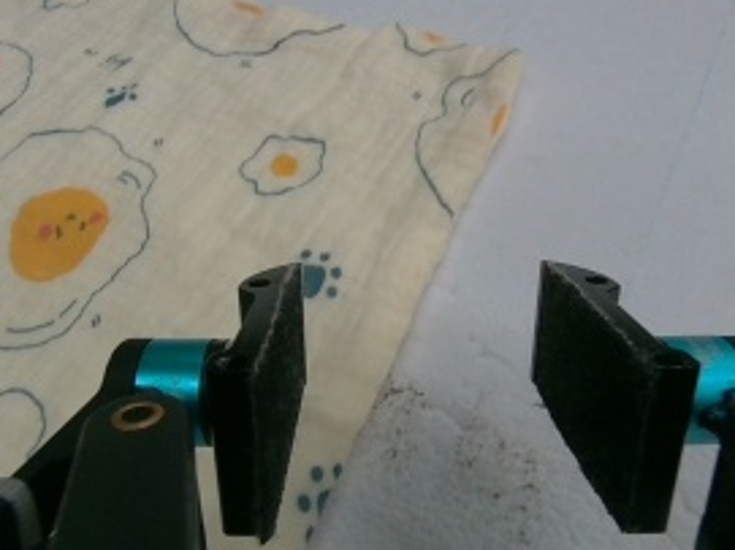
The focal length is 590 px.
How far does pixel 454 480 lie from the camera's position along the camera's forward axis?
13.1cm

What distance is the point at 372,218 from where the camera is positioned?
0.589 ft

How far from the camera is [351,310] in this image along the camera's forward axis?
160 mm

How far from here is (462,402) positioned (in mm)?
142

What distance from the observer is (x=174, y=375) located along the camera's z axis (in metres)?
0.077

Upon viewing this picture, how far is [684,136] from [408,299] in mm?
107

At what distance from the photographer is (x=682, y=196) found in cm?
17.5

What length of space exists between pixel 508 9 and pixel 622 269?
13.3cm

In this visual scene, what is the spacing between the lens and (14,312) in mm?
170

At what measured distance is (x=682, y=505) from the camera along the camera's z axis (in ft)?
0.404

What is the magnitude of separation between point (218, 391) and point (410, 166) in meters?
0.133

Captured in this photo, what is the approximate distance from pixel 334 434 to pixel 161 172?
4.47 inches

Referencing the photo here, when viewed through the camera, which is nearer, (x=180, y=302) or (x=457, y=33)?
(x=180, y=302)

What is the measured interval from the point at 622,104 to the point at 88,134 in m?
0.190

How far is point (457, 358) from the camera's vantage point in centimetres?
14.9

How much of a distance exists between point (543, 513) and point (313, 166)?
125 millimetres

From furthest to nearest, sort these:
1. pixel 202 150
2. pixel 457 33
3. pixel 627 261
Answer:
pixel 457 33, pixel 202 150, pixel 627 261

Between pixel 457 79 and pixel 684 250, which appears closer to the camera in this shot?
pixel 684 250

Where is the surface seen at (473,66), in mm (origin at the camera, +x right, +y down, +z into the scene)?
(39, -77, 220)

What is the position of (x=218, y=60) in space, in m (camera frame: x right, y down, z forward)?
(-0.060, -0.086, 0.237)

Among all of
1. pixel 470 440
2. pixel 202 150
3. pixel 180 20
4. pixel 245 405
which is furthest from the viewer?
pixel 180 20

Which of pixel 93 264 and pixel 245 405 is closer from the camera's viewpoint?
pixel 245 405

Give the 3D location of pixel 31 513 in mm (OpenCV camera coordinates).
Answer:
(-36, 25, 61)
